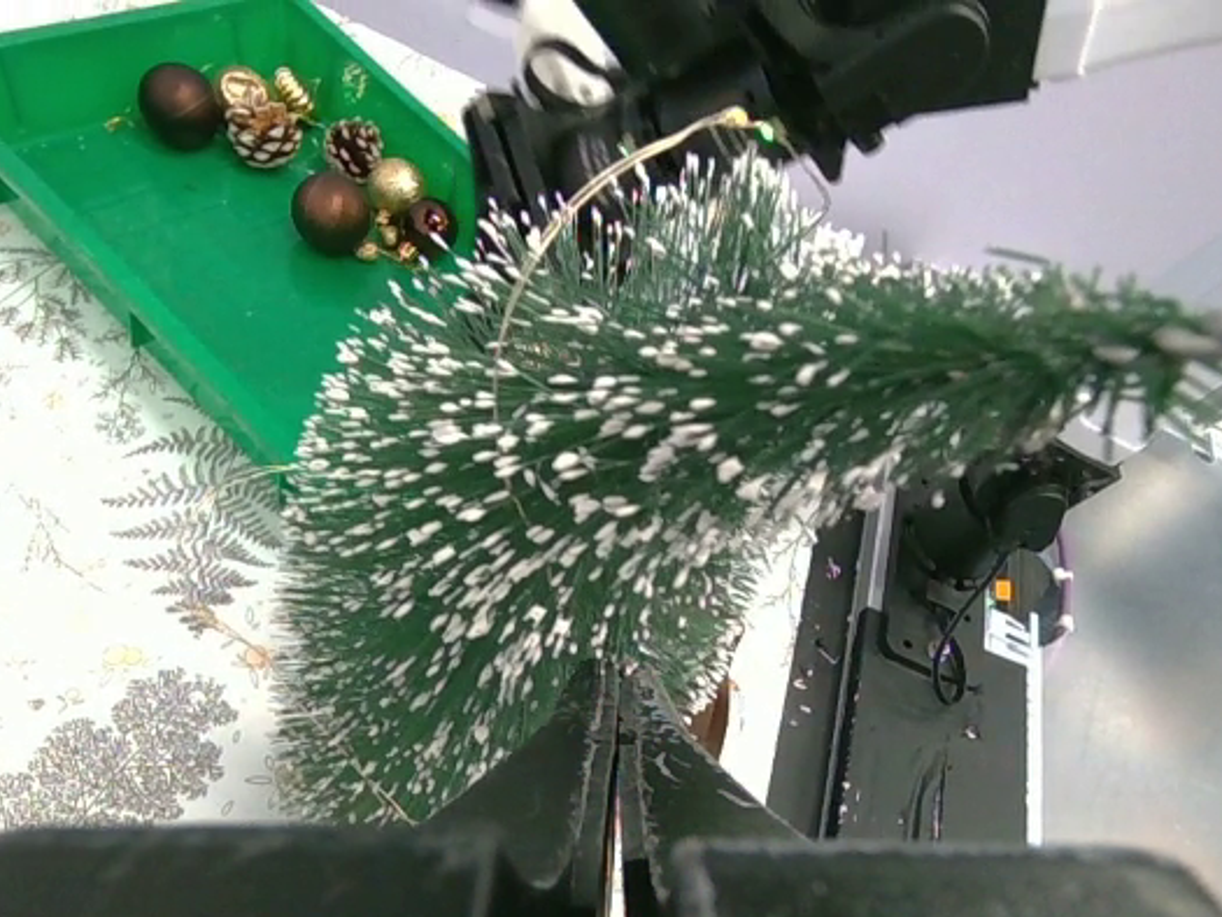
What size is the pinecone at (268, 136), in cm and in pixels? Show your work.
True size ≈ 4.4 cm
Edges: (229, 136), (301, 136)
Size in the image = 301 − 229 = 72 px
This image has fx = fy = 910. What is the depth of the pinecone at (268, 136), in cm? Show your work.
Distance = focal length × true size ÷ size in the image = 910 × 4.4 ÷ 72 = 55.6 cm
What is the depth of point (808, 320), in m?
0.123
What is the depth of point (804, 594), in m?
0.573
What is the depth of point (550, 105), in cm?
38.6
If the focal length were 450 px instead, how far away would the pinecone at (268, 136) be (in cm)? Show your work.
Distance = focal length × true size ÷ size in the image = 450 × 4.4 ÷ 72 = 27.5 cm
